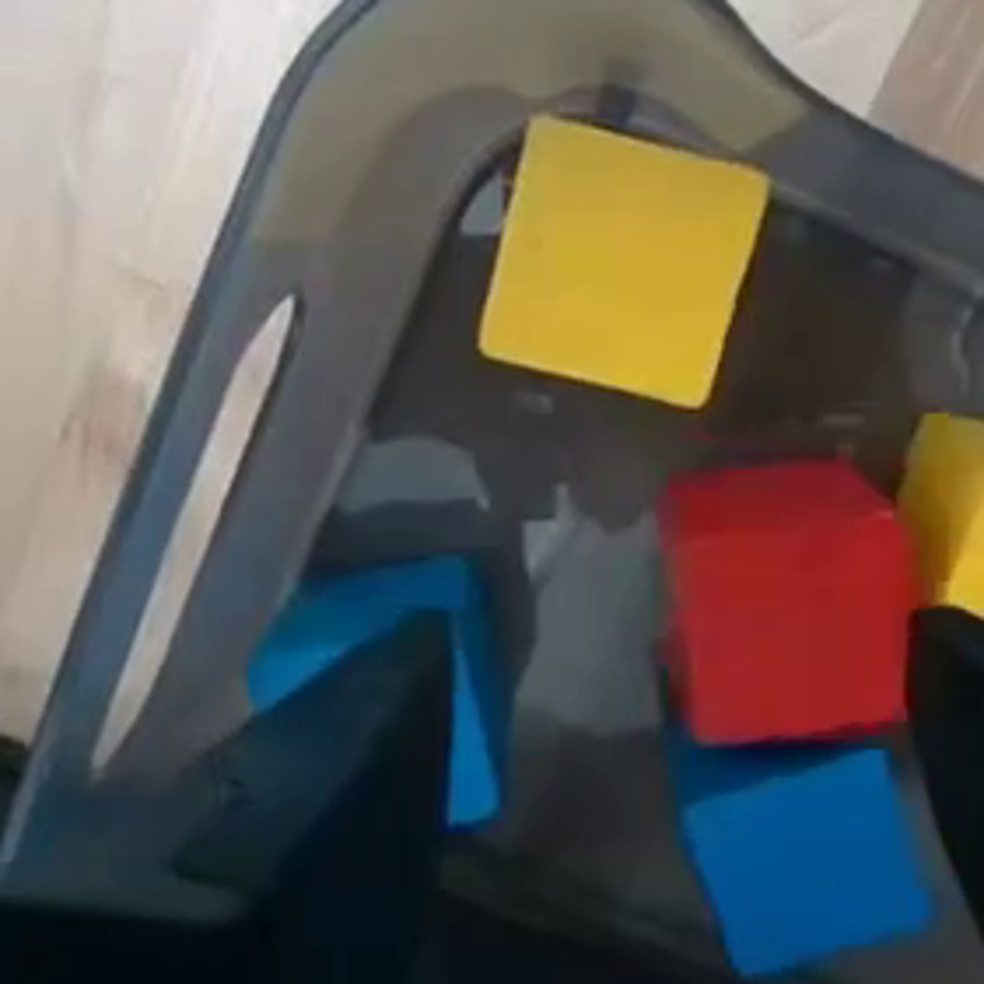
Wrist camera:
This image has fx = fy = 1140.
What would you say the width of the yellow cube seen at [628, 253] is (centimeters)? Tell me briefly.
From the image, the width of the yellow cube seen at [628, 253] is estimated at 2.9cm.
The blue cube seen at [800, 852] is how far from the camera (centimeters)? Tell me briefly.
The camera sees the blue cube seen at [800, 852] at a depth of 15.7cm.
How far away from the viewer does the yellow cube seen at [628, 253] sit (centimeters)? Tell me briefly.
The z-distance from the camera to the yellow cube seen at [628, 253] is 13.8cm.
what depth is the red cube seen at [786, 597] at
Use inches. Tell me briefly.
The camera is separated from the red cube seen at [786, 597] by 5.7in.
